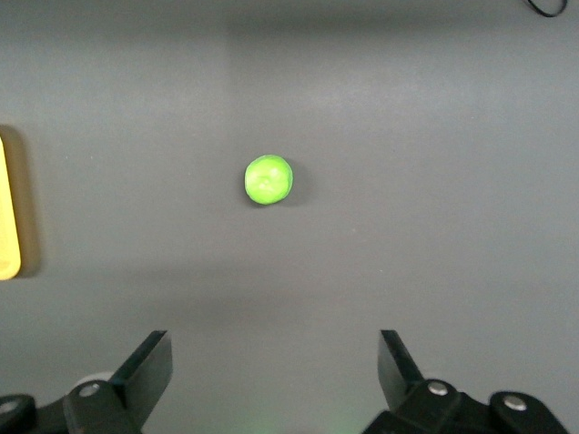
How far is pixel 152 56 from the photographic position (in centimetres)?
55.4

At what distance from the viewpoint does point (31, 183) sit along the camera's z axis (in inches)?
23.29

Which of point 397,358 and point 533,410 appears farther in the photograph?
point 397,358

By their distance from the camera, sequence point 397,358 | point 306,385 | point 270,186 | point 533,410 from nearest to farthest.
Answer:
1. point 533,410
2. point 397,358
3. point 270,186
4. point 306,385

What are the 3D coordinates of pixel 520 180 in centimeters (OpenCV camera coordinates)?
(38.0, -6.0, 57.4)

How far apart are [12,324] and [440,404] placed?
78.1 cm

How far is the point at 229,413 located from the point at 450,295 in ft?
1.51

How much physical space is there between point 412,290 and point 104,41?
65.0cm

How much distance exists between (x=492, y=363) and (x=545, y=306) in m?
0.14

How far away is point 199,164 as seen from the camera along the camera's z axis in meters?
0.58

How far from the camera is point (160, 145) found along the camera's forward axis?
0.58 meters

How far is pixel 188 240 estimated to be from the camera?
60.3cm

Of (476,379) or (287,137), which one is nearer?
(287,137)

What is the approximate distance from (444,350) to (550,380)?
204 mm

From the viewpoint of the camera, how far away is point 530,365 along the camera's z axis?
2.061 feet

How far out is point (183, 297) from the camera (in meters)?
0.62

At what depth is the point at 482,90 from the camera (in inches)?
21.71

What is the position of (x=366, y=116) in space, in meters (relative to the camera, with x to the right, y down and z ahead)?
(0.123, -0.161, 0.562)

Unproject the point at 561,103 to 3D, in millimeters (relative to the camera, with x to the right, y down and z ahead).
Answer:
(430, -180, 552)

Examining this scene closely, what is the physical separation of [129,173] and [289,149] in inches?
10.55

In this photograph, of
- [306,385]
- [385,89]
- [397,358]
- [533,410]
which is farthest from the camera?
[306,385]

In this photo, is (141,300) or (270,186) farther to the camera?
(141,300)

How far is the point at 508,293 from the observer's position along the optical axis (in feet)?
1.99
